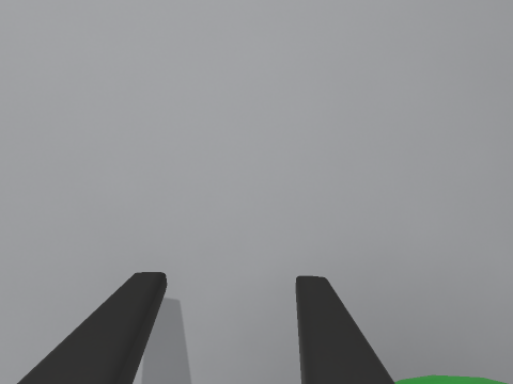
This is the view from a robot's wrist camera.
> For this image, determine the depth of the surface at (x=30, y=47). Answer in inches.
Roughly 4.1 in
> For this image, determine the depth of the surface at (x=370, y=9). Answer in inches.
Roughly 4.5 in
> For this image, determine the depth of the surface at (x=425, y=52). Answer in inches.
Roughly 4.6 in
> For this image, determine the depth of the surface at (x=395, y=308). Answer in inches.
Roughly 4.4 in
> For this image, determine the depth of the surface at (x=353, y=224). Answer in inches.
Roughly 4.4 in
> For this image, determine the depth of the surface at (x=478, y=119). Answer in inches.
Roughly 4.6 in
